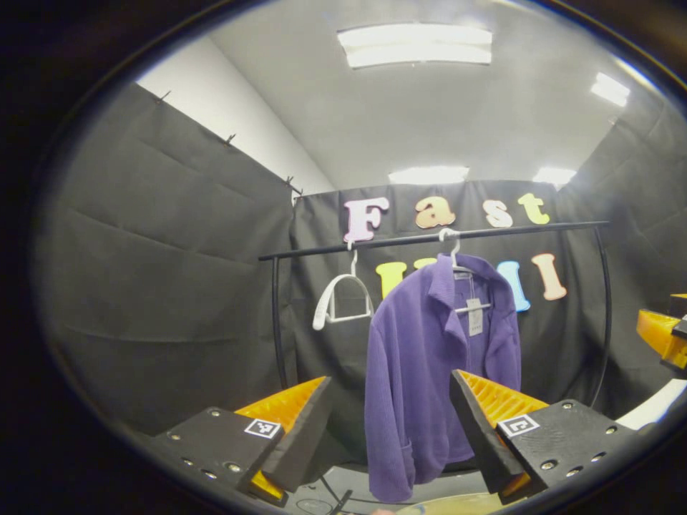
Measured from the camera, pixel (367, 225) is 1.34 m away.
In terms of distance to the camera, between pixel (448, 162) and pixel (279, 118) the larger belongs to pixel (448, 162).
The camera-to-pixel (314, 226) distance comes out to 1.43 m.
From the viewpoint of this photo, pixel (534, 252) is 0.92 m away.
